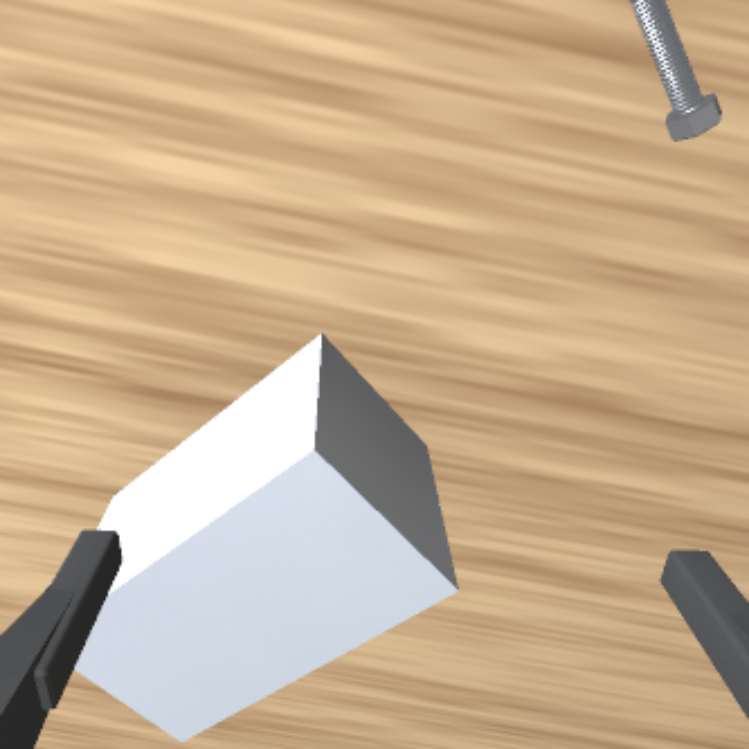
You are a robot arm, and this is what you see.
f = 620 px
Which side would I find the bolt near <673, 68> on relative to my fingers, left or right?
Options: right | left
right

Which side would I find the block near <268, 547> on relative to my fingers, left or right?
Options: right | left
left

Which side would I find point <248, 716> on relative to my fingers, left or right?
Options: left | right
left

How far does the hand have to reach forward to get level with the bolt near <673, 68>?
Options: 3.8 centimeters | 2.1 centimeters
3.8 centimeters

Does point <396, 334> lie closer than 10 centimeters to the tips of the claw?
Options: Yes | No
Yes

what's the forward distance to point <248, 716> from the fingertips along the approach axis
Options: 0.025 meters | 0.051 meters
0.051 meters

